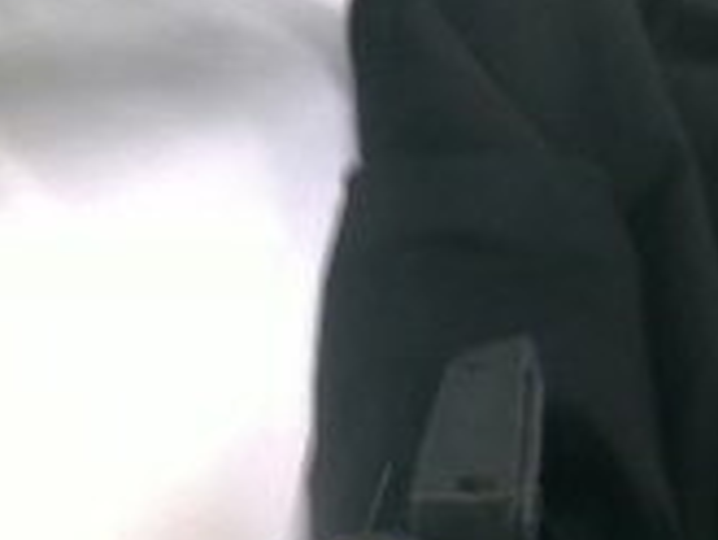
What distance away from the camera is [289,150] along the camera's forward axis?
0.815 feet

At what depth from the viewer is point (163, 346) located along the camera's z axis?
0.693 ft

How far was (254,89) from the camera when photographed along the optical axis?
0.27 m

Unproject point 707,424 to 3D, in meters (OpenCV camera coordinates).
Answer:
(0.054, 0.024, 0.140)

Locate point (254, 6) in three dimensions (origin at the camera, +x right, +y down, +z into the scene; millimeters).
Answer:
(-28, -76, 294)

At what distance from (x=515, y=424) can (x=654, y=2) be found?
20.2 cm

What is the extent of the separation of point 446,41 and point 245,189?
6.4cm

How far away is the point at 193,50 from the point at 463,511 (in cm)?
23.1

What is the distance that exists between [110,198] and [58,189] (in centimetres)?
1.4

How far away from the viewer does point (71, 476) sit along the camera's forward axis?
19.3cm

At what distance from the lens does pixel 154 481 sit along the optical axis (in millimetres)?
188

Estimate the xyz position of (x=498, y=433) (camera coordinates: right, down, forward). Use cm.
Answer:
(1.2, 1.5, 8.3)

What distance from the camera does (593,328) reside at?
6.04 inches

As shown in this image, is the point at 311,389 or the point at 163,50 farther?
the point at 163,50

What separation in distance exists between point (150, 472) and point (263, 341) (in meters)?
0.04

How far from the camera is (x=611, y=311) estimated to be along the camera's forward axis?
155mm

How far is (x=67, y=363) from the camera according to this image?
0.699ft

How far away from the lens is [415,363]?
0.16 metres

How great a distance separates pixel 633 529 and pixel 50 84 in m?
0.21

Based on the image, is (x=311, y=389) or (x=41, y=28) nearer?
(x=311, y=389)
